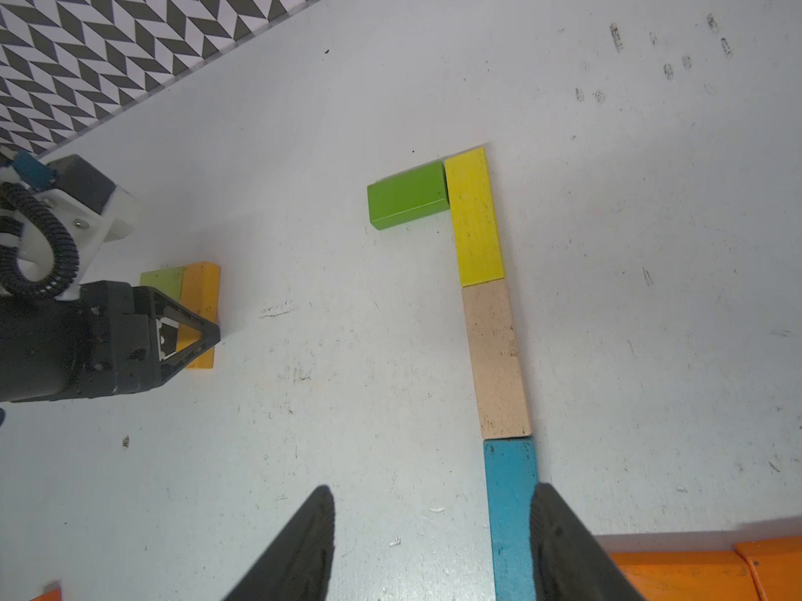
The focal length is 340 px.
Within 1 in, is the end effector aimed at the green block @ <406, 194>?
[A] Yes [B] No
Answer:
[B]
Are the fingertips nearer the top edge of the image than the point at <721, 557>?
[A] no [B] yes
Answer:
[B]
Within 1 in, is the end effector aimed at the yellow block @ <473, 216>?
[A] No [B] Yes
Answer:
[A]
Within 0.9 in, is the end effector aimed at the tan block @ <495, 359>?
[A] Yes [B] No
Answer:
[B]
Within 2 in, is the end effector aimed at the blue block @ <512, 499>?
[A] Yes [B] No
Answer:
[B]
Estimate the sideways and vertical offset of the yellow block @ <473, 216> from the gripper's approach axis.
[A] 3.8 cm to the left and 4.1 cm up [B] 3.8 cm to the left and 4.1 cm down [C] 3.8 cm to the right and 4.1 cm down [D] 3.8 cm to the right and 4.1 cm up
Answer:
[D]
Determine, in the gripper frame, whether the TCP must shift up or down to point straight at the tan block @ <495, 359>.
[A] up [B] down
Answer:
[B]
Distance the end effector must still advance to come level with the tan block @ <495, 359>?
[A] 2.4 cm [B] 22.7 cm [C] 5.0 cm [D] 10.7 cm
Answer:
[D]
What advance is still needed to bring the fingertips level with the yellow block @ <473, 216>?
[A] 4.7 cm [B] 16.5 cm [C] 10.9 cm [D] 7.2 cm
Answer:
[B]
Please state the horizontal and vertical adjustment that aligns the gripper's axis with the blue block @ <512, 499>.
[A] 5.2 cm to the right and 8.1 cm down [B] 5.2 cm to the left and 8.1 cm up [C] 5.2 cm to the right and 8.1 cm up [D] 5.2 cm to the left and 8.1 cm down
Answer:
[A]
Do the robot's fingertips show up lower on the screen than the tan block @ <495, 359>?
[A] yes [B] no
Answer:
[A]
